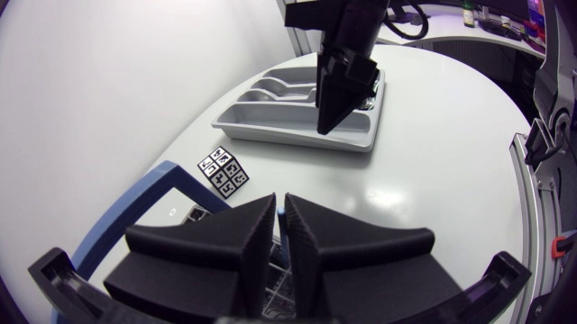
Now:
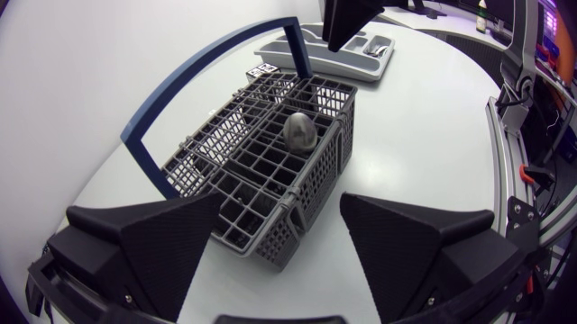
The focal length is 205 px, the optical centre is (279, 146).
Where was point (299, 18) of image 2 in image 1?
[272, 56]
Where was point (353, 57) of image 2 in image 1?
hidden
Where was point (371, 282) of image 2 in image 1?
on the gripper
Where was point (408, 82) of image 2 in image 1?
[412, 137]
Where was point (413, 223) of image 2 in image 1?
on the gripper
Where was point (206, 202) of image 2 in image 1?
on the gripper
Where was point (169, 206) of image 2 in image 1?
on the gripper
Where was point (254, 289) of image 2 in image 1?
out of view
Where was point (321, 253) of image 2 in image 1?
out of view
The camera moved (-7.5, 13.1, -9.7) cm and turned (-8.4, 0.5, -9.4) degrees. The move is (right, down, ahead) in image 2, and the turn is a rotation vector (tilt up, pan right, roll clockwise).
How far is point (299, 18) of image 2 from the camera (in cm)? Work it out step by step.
In image 1: (272, 56)
Lens distortion: too large to triangulate
Estimated depth: about 104.0 cm
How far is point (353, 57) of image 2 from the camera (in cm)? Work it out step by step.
In image 1: hidden, so can't triangulate
Estimated depth: about 46.4 cm
